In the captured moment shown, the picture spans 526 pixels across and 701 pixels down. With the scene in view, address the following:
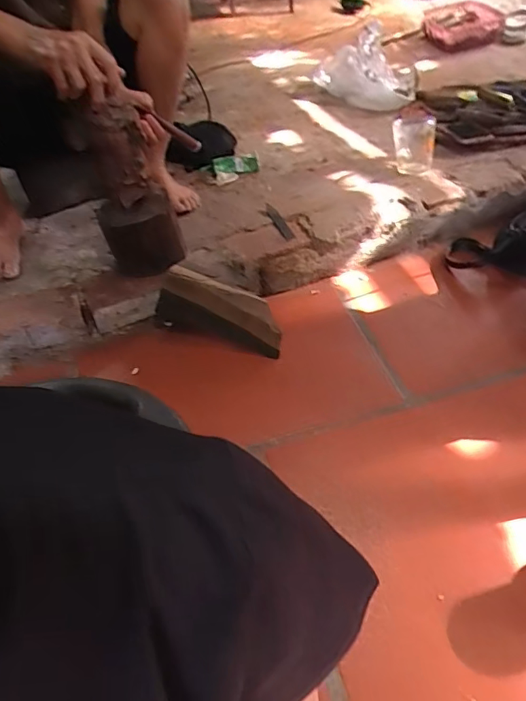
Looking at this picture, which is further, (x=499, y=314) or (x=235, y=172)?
(x=235, y=172)

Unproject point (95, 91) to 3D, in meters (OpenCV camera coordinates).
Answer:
(-0.230, -0.356, 0.700)

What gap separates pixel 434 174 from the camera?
1105mm

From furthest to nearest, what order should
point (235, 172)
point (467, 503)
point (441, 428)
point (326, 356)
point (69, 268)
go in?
point (235, 172) > point (69, 268) > point (326, 356) > point (441, 428) > point (467, 503)

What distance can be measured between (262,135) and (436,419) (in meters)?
1.009

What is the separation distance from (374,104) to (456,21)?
0.910m

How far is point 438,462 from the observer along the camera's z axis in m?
0.700

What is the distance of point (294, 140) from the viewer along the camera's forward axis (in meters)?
1.398

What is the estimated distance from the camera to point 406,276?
100.0 centimetres

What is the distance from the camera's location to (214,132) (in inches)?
50.34

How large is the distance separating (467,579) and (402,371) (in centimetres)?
39.0

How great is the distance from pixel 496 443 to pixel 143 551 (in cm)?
66.4

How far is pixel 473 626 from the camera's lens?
55.3 centimetres

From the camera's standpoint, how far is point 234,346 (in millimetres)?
907

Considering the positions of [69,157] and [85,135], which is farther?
[69,157]

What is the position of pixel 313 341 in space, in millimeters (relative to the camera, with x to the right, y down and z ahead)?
(88, -15, 881)

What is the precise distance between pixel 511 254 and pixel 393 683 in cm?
78.3

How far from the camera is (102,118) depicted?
0.730 meters

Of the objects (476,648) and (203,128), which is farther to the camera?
(203,128)

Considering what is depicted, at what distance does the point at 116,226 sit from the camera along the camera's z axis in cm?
87.7

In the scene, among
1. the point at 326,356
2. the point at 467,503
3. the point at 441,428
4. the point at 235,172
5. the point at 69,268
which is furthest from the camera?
the point at 235,172

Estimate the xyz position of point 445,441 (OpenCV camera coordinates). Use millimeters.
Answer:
(258, 129, 722)

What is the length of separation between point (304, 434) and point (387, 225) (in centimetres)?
48.7
